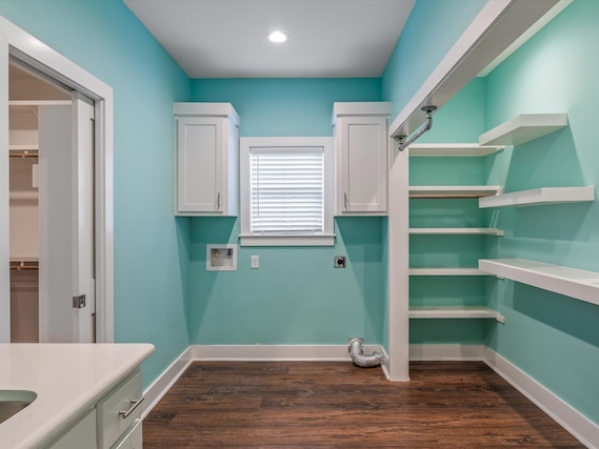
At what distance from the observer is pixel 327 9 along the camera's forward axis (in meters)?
2.34

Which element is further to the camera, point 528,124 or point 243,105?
point 243,105

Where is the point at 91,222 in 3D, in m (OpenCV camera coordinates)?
(-1.22, -0.01, 2.08)

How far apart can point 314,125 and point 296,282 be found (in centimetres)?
158

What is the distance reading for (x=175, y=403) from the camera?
266 centimetres

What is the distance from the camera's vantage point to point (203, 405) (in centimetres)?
261

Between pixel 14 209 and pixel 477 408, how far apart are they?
3.91 m

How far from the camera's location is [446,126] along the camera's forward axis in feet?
10.8

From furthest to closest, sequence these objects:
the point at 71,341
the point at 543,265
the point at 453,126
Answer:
the point at 453,126, the point at 543,265, the point at 71,341

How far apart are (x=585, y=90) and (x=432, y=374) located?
2444 millimetres

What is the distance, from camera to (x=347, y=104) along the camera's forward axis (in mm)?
3058

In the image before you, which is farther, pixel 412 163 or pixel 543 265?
pixel 412 163

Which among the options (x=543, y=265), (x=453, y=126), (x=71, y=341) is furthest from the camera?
(x=453, y=126)

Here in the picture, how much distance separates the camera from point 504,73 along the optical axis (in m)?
2.96

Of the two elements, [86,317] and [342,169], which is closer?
[86,317]

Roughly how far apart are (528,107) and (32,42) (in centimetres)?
315

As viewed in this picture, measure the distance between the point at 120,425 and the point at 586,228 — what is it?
2.59 meters

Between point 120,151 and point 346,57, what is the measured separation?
1979 mm

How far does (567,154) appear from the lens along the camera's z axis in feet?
7.34

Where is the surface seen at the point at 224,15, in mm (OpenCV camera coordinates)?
(-515, -1454, 2422)

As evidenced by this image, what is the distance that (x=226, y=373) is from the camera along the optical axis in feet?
10.4

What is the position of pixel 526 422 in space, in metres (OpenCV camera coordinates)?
(1.54, 1.34, 2.28)

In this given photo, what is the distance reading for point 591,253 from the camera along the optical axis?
202cm
